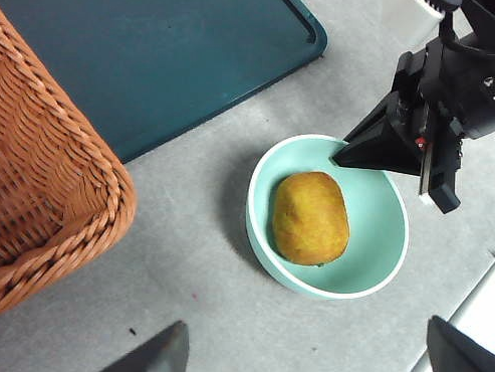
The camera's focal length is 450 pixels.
Operator: Estimate how far the brown wicker basket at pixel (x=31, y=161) sits to the left or right of the gripper tips.
Robot: left by 0.169 meters
Operator: pointing line of jaws within 0.016 meters of the golden oval fruit
Write 1 for yes and 0 for no.
Robot: 0
Operator: Work out how the tool tip must move in its own frame to touch the dark flat tray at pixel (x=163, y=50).
Robot: left by 0.118 meters, up by 0.071 meters, forward by 0.284 meters
Operator: Compute the lateral displacement of the teal-green bowl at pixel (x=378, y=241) from the center of the fingertips.
Robot: right by 0.051 meters
